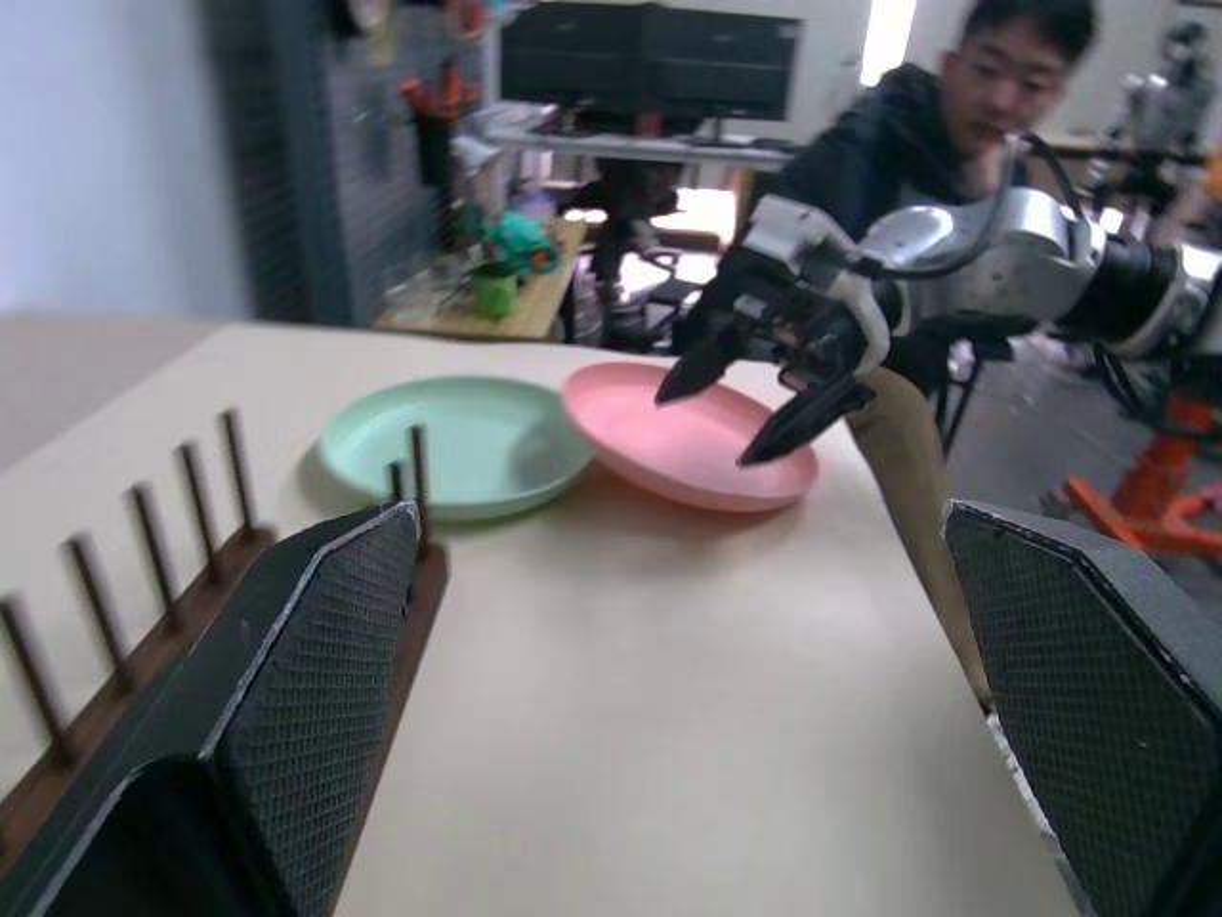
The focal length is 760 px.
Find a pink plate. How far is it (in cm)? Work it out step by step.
Location: (676, 449)
Opposite edges: (563, 403), (814, 476)
Apparent size = sqrt((814 - 563)**2 + (476 - 403)**2) = 261 px
True size ~ 17.6 cm
Depth = focal length * true size / apparent size = 760 * 17.6 / 261 = 51.2 cm
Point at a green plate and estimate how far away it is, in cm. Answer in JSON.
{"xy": [503, 444], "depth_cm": 53.4}
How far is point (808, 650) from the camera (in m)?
0.376
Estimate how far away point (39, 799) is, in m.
0.257
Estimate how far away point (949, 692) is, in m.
0.358
